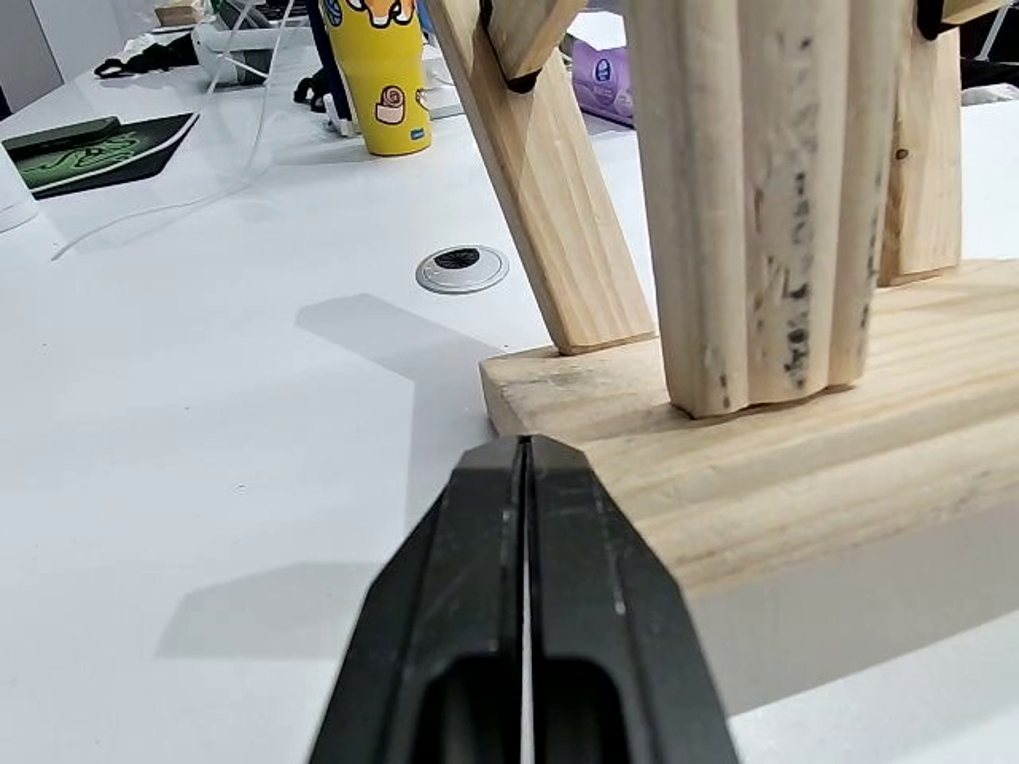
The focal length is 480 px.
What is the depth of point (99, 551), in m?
0.170
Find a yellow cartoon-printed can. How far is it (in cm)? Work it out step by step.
Position in the image: (381, 88)
Edges: (345, 82), (423, 65)
Size in the image = sqrt((423 - 345)^2 + (82 - 65)^2) = 80 px
Physical size: about 7.2 cm
Distance from the camera = focal length * physical size / size in the image = 480 * 7.2 / 80 = 43.2 cm
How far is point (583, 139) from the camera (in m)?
0.180
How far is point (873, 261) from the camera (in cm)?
11.2
